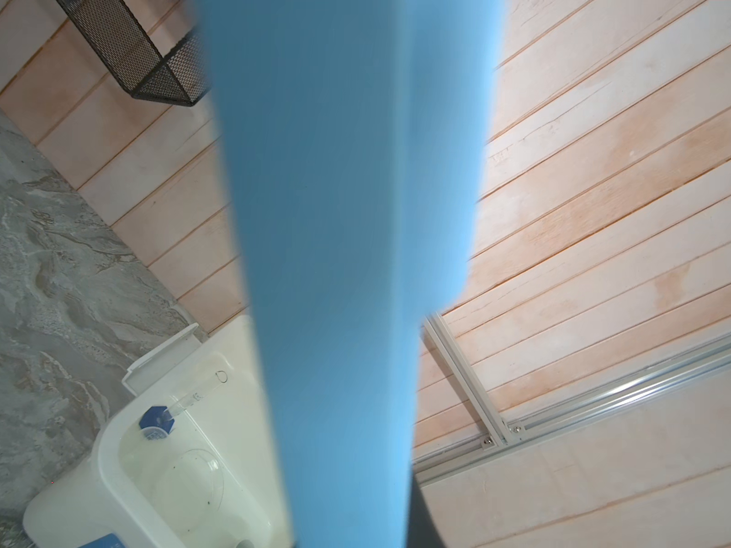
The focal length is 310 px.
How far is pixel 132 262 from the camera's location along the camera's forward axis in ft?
1.639

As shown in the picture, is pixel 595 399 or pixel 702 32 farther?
pixel 595 399

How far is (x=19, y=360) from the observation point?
0.329 m

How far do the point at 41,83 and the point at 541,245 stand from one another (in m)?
0.769

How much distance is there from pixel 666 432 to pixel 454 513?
0.384 metres

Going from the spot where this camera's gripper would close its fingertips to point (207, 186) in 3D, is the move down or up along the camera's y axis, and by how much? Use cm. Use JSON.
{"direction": "up", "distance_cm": 17.7}

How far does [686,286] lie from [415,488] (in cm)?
68.4

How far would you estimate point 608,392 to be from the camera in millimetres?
569

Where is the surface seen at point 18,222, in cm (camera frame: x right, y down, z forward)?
(-43.8, -6.2, 38.6)

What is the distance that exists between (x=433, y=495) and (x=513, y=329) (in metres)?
0.363

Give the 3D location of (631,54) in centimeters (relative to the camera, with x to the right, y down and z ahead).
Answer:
(35.7, -27.6, 40.3)

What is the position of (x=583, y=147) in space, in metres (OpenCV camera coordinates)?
(0.321, -0.175, 0.445)

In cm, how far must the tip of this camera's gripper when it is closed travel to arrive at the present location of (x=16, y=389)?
42.6

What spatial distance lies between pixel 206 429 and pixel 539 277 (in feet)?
1.895

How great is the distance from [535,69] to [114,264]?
67.0 cm

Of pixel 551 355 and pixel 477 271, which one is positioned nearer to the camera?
pixel 477 271

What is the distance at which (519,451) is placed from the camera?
1.987ft

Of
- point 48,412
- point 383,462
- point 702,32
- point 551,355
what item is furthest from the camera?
point 551,355

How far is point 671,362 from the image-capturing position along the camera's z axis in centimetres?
54.3

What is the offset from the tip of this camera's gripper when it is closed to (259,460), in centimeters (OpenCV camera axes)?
(-16.0, 21.6, 37.5)

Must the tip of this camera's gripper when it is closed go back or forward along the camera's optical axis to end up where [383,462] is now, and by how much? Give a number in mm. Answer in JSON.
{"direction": "back", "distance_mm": 32}

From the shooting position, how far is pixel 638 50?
401mm

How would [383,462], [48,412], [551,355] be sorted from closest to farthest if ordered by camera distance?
[383,462] → [48,412] → [551,355]

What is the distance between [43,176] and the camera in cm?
43.8

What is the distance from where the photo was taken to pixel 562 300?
1.740 ft

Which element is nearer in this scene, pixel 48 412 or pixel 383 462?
pixel 383 462

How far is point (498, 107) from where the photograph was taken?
1.413ft
